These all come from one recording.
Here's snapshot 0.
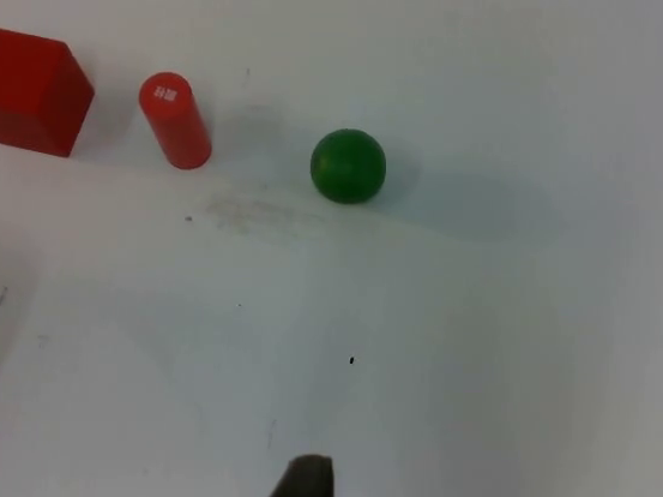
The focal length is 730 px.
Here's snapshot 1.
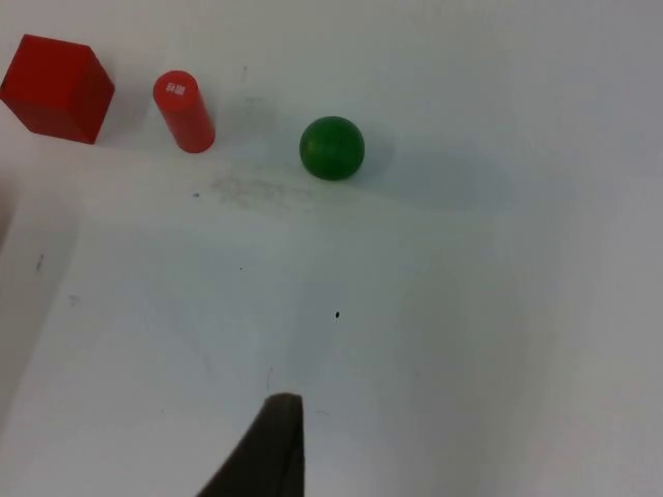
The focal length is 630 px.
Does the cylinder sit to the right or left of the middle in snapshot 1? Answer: Left.
